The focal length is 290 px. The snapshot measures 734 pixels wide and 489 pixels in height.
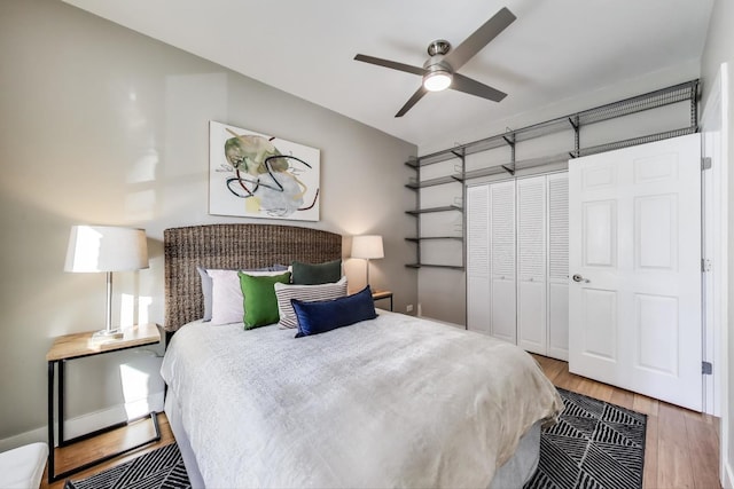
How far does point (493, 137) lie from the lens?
3.50 metres

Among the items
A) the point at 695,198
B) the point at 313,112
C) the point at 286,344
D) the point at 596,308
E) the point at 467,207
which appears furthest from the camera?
the point at 467,207

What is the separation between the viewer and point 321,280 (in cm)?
255

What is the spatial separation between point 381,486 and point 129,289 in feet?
7.36

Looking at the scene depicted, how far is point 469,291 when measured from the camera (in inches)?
150

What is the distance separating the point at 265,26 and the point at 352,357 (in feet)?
7.64

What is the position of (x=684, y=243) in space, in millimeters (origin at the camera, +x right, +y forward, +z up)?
(2400, 2207, 9)

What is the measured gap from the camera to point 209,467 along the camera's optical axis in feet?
3.49

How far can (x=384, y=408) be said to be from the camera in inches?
41.6

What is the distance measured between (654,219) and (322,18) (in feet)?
9.70

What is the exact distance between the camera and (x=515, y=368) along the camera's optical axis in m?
1.48

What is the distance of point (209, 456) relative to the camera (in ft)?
3.56

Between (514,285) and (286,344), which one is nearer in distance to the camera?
(286,344)

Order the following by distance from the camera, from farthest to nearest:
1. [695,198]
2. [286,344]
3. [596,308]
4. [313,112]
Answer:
[313,112] > [596,308] > [695,198] > [286,344]

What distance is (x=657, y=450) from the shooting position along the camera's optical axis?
5.82 feet

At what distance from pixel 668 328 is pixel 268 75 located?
13.0 feet

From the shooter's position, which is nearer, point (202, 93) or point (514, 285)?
point (202, 93)

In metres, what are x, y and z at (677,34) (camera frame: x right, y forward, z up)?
(2.29, 2.15, 1.55)

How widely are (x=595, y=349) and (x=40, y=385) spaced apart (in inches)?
165

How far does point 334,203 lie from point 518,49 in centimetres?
220

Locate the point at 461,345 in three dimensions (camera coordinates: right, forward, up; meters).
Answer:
(0.54, 1.66, -0.57)

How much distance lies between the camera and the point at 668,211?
227 cm

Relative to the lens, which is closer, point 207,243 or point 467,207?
point 207,243
